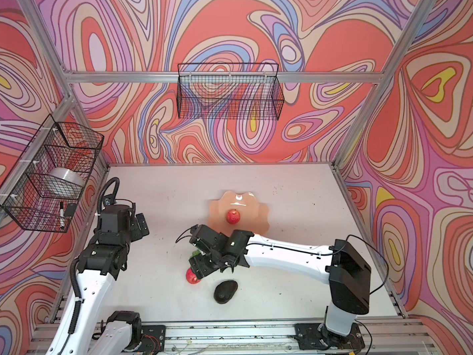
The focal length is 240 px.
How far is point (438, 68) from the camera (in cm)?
72.0
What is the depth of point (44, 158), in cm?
77.6
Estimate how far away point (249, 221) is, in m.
1.01
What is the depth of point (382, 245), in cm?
95.9
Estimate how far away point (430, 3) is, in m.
0.74
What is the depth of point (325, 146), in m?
1.22
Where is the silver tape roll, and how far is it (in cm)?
(65, 177), 75.1 cm
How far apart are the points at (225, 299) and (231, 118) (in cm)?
74.8
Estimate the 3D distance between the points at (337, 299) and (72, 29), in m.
1.08
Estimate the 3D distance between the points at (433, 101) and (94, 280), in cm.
103.3
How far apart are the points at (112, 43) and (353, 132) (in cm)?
106.9
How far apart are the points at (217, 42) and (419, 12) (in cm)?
63.8
